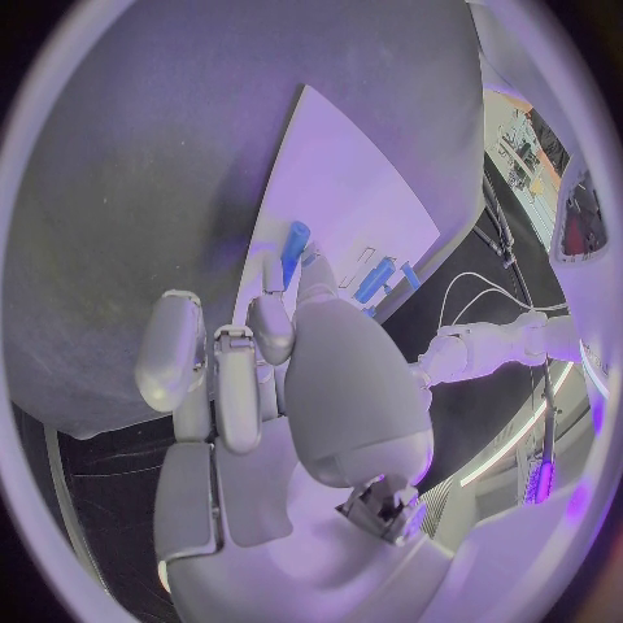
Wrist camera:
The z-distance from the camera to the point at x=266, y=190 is 91 millimetres.
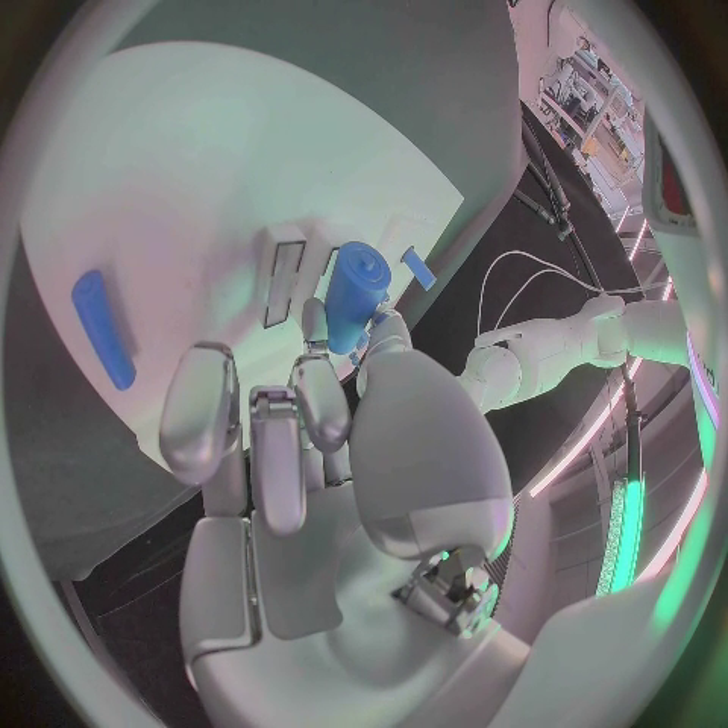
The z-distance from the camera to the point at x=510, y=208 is 458 millimetres.
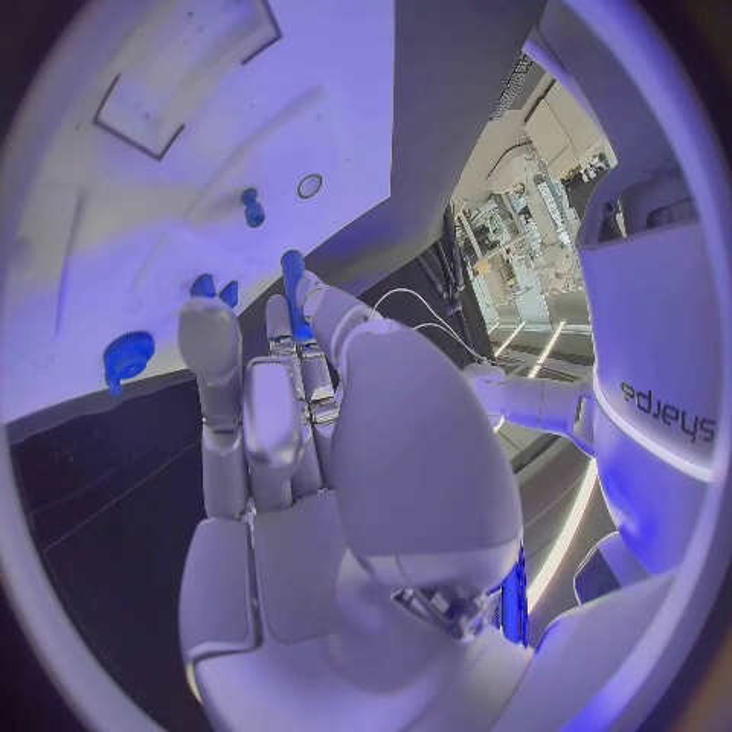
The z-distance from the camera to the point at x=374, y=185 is 190 millimetres.
